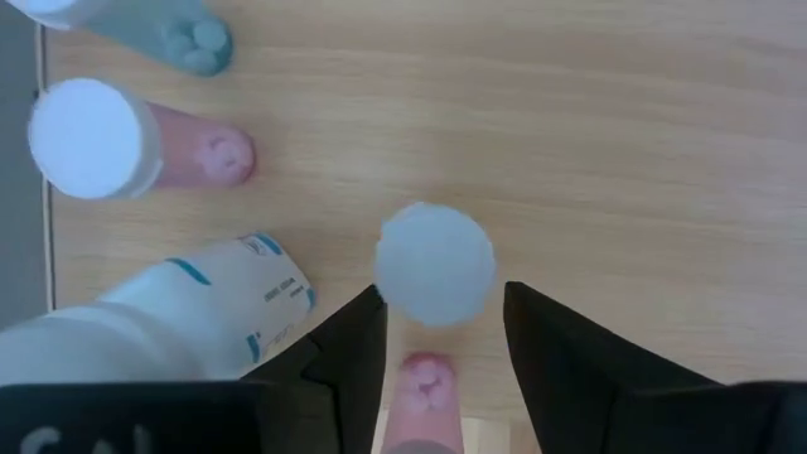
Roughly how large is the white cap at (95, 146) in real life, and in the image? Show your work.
Actual size: about 2.6 cm
Endpoints: (95, 80), (95, 198)
Apparent size = 198 - 80 = 118 px
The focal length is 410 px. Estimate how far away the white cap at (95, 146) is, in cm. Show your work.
Depth = focal length * actual size / apparent size = 410 * 2.6 / 118 = 9.0 cm
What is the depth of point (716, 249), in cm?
14.0
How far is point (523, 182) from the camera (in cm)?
14.2
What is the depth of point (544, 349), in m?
0.08
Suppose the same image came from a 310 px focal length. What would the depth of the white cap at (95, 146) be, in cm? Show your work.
Depth = focal length * actual size / apparent size = 310 * 2.6 / 118 = 6.8 cm
